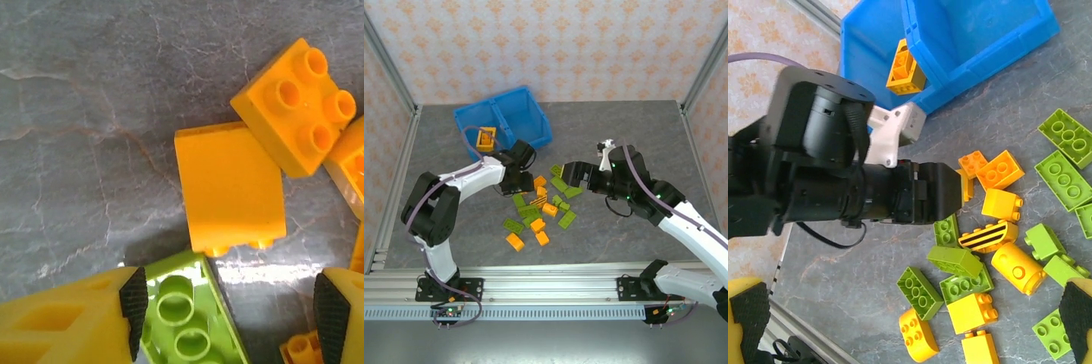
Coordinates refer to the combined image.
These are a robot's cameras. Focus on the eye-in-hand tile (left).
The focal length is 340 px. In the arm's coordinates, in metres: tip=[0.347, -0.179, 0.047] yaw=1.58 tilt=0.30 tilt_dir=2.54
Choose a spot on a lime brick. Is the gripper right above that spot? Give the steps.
Lime brick: pixel (183, 321)
Going straight down, the gripper lands at: (221, 252)
Offset right in the image ≈ -0.014 m
Offset up in the image ≈ -0.027 m
Image right, in the arm's axes = (cos(yaw), sin(yaw)) = (cos(1.58), sin(1.58)) = (-0.009, 1.000)
Image up, in the arm's axes = (-sin(yaw), cos(yaw)) = (-1.000, -0.009)
Move = offset right × image right + offset up × image up = -0.014 × (-0.009, 1.000) + (-0.027) × (-1.000, -0.009) = (0.027, -0.014) m
Goal = tip + move = (0.347, -0.179) + (0.027, -0.014) = (0.374, -0.193) m
Length of the move = √(0.027² + (-0.014)²) = 0.030 m
Lined up (within 0.02 m)? 0.030 ≥ 0.02, so no
